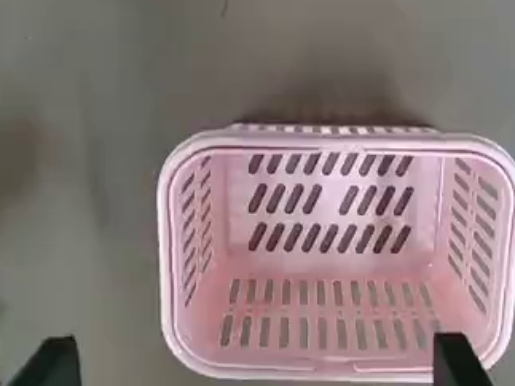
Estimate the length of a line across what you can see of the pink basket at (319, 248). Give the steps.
Actual span ≈ 20.4 cm
Edges: (337, 379), (342, 127)
Apparent span = √((342 − 337)² + (379 − 127)²) = 252 px
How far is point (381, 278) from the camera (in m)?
0.625
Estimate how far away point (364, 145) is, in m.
0.450
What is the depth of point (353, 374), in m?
0.492
